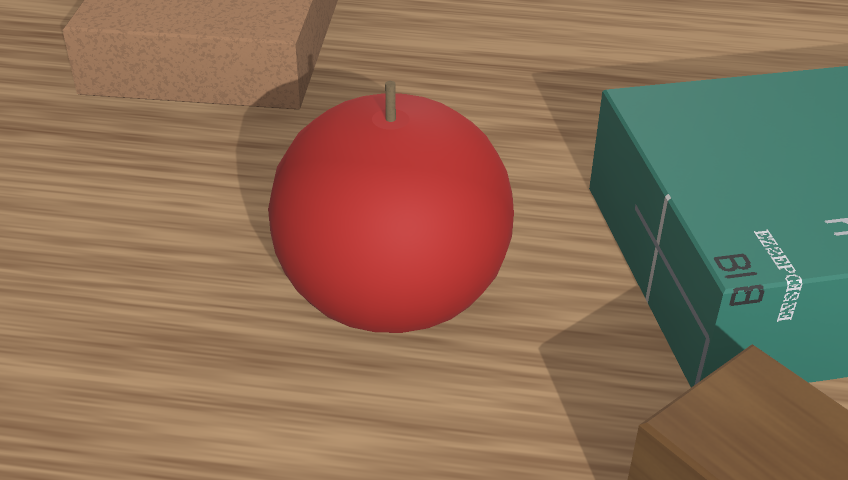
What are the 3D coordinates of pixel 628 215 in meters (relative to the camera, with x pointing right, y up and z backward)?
(0.058, 0.007, -0.311)

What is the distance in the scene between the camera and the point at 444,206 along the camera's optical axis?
259 mm

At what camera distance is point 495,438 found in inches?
10.54

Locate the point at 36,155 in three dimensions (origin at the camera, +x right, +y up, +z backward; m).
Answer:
(-0.126, 0.027, -0.356)

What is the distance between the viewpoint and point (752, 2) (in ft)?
1.449

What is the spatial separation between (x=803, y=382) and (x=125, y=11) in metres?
0.256

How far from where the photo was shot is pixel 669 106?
313mm

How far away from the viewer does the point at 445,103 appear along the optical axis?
0.382 metres

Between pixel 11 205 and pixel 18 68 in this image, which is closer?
pixel 11 205

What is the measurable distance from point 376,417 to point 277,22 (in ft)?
0.517

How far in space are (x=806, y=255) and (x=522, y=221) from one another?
0.305 feet

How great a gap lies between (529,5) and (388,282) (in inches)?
8.31

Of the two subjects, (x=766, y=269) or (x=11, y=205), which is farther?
(x=11, y=205)

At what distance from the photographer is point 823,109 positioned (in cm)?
31.3

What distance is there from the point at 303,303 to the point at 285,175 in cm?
4.6

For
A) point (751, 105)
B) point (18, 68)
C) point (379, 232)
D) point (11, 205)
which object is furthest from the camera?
point (18, 68)

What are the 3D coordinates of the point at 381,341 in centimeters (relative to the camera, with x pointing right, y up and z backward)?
(-1.1, -2.7, -29.3)

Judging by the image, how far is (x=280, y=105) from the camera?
377mm

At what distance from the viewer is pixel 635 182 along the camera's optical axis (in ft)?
0.993

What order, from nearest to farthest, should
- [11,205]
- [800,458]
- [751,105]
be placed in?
[800,458] < [751,105] < [11,205]

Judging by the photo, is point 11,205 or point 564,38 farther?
point 564,38

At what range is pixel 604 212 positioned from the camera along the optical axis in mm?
332

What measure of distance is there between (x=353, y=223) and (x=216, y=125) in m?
0.130
